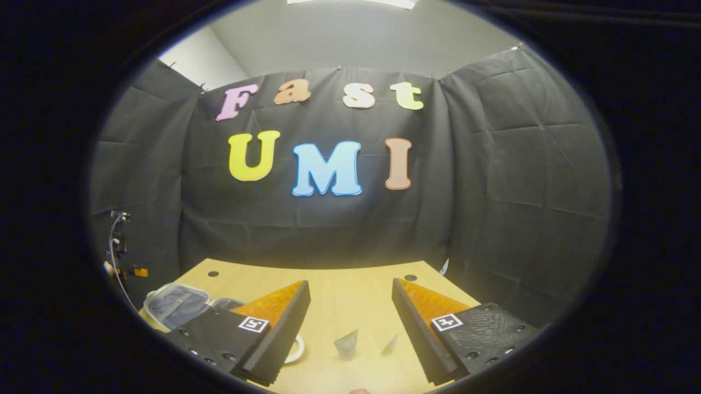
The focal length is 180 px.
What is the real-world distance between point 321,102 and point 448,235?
1109 mm

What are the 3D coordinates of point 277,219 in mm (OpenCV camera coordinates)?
(-365, 102, 813)

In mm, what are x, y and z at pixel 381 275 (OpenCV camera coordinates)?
(129, 350, 664)

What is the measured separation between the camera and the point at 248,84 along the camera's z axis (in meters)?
0.76

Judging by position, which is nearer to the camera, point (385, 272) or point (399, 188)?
point (385, 272)

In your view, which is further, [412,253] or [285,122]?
[412,253]

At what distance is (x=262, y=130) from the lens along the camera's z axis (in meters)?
0.79

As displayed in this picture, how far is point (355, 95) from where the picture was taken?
0.82 m

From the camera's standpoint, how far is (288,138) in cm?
80.5

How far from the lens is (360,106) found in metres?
0.83

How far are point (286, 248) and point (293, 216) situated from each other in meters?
0.19

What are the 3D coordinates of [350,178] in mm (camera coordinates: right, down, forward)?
(-5, -129, 838)

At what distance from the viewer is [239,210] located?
788 millimetres

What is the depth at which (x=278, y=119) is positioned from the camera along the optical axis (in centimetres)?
79.3

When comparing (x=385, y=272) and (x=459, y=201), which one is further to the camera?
(x=459, y=201)

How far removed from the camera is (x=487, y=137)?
2.079 feet

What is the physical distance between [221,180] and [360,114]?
869mm

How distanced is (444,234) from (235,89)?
1726 mm

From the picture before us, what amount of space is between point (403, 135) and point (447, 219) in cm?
58.3

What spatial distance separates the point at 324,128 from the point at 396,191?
52.3 centimetres

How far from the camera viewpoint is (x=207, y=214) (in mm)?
759
